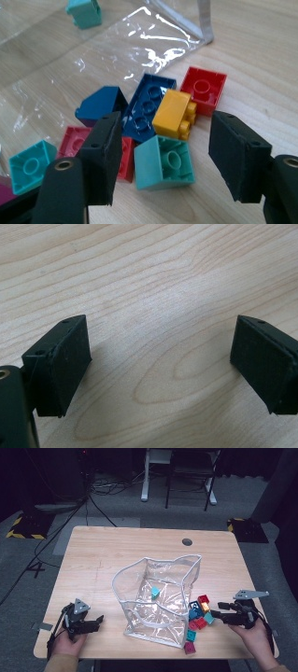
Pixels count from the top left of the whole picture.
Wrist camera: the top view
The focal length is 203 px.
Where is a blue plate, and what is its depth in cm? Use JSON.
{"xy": [146, 107], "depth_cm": 17.7}
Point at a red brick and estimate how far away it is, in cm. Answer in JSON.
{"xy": [204, 88], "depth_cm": 16.8}
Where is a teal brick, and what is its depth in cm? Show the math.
Location: (164, 162)
Endpoints: (135, 164), (190, 160)
Size in the image = √((190 - 135)² + (164 - 160)²) = 55 px
Actual size ≈ 4.0 cm
Depth = focal length × actual size / size in the image = 203 × 4.0 / 55 = 14.8 cm
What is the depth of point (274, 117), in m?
0.162
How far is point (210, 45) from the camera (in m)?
0.209
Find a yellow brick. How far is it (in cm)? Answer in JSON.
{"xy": [175, 113], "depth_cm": 14.6}
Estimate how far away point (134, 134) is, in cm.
16.6
